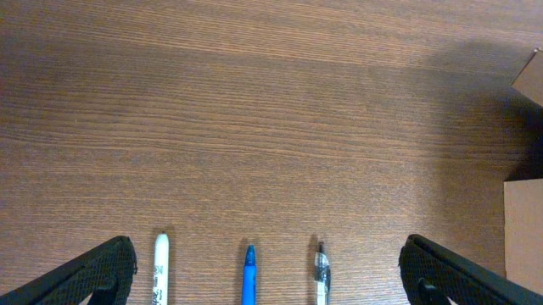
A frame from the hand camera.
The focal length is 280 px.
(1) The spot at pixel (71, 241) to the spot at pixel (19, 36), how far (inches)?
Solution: 7.9
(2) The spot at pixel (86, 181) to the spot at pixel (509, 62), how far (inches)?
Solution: 18.3
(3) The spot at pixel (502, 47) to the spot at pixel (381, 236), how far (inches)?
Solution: 10.7
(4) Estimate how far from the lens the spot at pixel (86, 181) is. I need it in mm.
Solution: 241
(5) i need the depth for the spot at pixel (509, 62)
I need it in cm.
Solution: 31.7
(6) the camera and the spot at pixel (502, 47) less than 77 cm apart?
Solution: yep
